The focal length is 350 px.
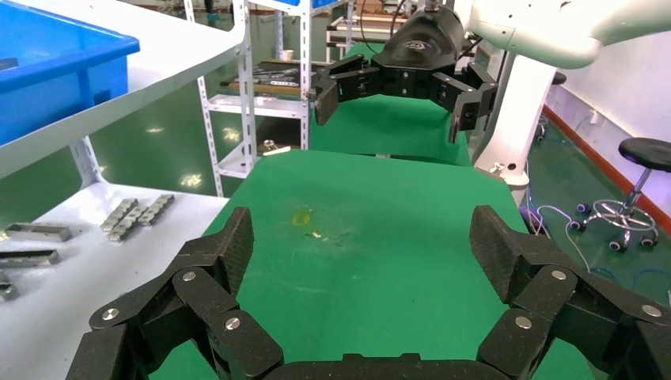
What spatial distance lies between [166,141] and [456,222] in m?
2.503

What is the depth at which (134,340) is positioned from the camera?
9.3 centimetres

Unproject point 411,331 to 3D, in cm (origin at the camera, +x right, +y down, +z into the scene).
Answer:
(10.1, 18.5, 46.3)

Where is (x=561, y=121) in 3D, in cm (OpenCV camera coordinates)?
(209.0, -67.6, 317.1)

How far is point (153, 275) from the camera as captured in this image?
67.8 cm

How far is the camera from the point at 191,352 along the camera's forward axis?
1.375 feet

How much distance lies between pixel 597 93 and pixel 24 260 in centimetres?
352.1

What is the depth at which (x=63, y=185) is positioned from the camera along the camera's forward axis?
2.148 metres

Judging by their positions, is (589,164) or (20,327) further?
(589,164)

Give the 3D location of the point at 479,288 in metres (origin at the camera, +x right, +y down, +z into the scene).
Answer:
(0.223, 0.146, 0.532)

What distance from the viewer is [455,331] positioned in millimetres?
467

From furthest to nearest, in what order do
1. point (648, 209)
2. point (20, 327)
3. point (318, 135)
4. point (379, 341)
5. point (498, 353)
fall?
point (648, 209) → point (318, 135) → point (20, 327) → point (379, 341) → point (498, 353)

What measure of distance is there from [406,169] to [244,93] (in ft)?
1.376

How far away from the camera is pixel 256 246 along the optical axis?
0.588 m

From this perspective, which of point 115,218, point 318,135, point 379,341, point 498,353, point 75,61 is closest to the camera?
point 498,353

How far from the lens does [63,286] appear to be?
64.3 cm

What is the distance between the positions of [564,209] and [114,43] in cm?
244.3

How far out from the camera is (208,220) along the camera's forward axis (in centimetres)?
83.7

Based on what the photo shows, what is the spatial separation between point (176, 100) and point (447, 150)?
9.603 ft

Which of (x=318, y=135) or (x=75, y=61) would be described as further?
(x=318, y=135)

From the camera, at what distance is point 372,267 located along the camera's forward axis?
559 mm

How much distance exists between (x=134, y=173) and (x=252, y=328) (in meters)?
2.481

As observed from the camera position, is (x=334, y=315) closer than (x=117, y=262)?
Yes
